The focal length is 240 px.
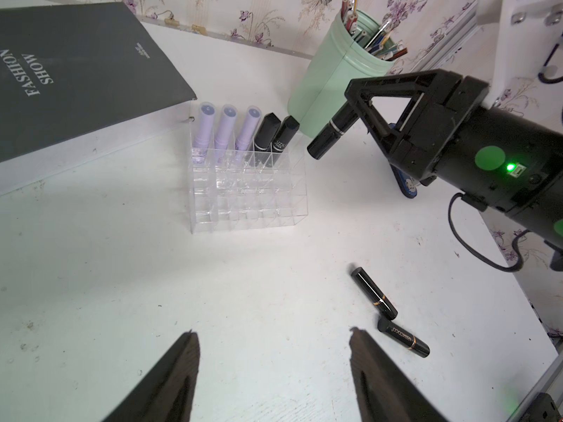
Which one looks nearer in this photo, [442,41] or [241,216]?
[241,216]

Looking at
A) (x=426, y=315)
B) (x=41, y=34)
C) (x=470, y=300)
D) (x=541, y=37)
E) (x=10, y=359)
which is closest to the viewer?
(x=541, y=37)

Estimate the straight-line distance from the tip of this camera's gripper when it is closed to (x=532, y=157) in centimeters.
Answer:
18.4

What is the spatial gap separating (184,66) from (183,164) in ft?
0.568

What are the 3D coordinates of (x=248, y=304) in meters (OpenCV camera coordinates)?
(-0.039, 0.103, 0.280)

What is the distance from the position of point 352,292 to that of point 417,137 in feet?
0.776

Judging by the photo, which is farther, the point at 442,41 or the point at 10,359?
the point at 442,41

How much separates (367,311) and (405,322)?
74 millimetres

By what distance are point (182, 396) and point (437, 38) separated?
0.914m

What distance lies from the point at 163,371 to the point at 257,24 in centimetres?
57.6

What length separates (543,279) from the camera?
1.905 feet

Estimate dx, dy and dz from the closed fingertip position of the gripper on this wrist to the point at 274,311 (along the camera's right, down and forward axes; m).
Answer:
(-0.007, 0.065, 0.194)

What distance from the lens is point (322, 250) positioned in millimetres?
353

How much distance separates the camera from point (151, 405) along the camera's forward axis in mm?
60

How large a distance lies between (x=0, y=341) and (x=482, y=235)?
78.8 cm

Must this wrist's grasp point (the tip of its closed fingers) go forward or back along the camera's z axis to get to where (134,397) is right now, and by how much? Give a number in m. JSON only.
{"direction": "back", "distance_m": 0.033}

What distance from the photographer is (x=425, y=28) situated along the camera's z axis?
629 millimetres

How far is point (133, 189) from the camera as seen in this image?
273 mm

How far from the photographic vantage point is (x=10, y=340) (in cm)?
18.9

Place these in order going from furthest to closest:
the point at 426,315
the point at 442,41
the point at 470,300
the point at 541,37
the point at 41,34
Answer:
the point at 442,41
the point at 470,300
the point at 426,315
the point at 41,34
the point at 541,37

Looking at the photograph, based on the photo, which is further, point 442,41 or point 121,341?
point 442,41

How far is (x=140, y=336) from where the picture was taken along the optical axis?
0.226m

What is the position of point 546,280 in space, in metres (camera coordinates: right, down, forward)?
(0.628, 0.155, 0.577)

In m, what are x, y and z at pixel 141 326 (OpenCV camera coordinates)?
(-0.136, 0.106, 0.229)

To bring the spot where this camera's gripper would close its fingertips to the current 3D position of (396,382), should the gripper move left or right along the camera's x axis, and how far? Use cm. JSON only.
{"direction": "right", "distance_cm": 3.5}

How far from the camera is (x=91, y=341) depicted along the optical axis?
0.690 feet

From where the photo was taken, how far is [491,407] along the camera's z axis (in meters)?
0.377
